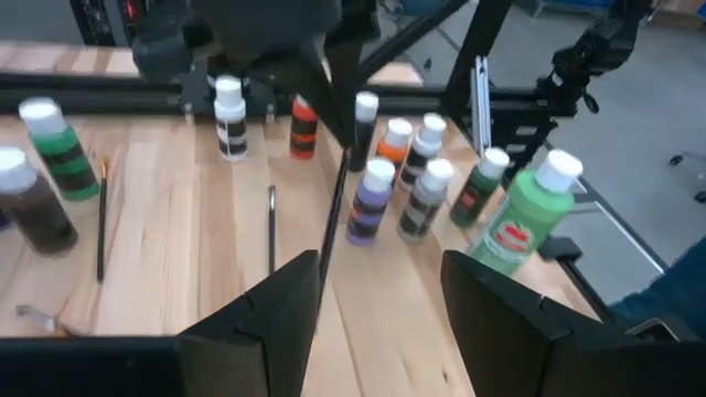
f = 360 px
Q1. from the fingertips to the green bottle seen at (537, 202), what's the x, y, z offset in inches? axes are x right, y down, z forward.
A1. [5.3, -0.7, 6.7]

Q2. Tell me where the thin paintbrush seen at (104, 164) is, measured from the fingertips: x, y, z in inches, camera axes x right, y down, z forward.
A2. [-11.7, -2.4, 11.6]

